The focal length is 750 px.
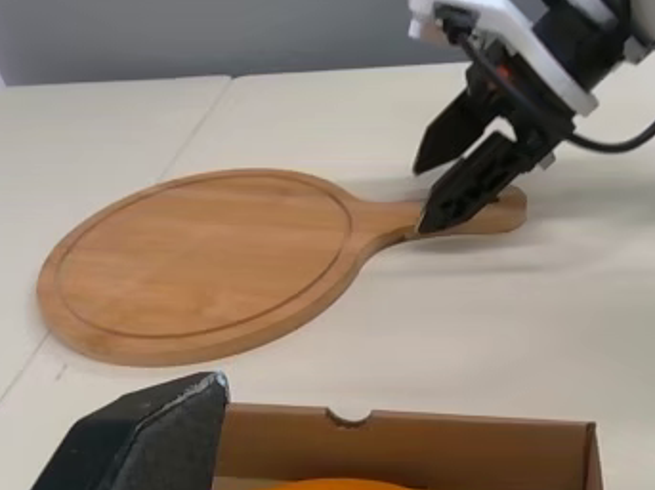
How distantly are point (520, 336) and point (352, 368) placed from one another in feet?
0.283

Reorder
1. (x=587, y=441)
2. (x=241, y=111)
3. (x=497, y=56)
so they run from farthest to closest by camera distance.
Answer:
(x=241, y=111), (x=497, y=56), (x=587, y=441)

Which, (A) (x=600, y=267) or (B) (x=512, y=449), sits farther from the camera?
(A) (x=600, y=267)

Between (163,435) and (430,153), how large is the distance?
0.424 meters

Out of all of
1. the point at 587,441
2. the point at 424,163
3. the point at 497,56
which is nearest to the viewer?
the point at 587,441

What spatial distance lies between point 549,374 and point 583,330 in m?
0.037

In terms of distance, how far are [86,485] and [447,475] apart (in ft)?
0.783

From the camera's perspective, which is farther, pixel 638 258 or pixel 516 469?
pixel 638 258

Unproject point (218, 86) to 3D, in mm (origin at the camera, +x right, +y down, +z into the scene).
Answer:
(-97, -143, 730)

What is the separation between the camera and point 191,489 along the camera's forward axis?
0.284ft

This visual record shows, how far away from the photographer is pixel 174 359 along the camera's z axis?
402 mm

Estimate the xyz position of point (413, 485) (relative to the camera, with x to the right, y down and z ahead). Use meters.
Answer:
(0.034, 0.097, 0.292)

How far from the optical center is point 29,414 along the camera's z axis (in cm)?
39.0

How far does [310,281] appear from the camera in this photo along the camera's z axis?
1.407 feet

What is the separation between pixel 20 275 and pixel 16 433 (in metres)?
0.151

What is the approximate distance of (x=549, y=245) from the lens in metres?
0.428

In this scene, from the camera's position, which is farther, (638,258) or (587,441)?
(638,258)

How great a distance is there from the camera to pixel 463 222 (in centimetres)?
44.0

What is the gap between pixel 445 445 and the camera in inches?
10.92

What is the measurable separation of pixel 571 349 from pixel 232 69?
0.538 m

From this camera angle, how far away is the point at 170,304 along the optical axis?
0.439 m

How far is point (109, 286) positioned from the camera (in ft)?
1.521

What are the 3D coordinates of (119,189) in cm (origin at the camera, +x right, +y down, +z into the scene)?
(-15.2, -3.9, 58.9)
